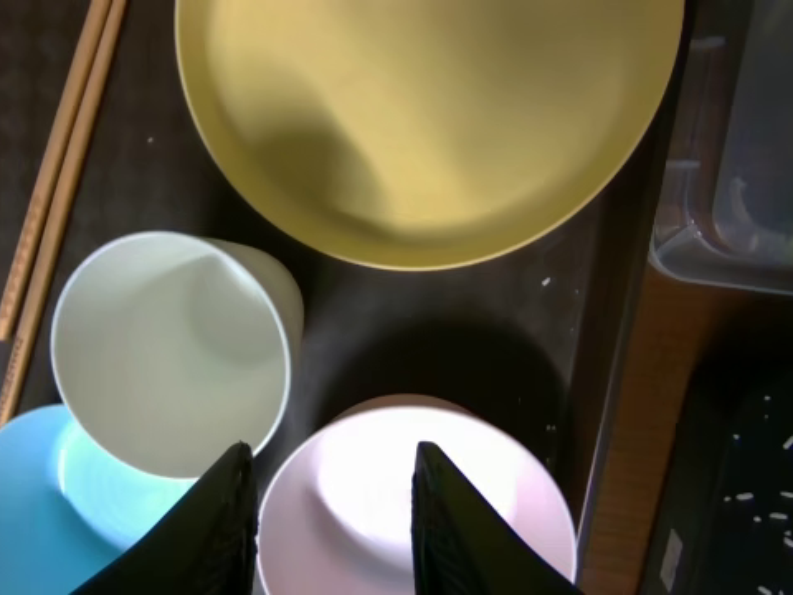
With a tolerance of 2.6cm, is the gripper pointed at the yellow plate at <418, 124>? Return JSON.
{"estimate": false}
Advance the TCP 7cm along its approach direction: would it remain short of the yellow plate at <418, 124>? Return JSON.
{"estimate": true}
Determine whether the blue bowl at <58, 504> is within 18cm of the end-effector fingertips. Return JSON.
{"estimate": false}
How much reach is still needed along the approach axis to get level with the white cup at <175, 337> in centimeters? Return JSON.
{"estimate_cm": 12.9}
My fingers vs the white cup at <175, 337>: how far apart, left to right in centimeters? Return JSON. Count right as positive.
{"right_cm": -6.6}
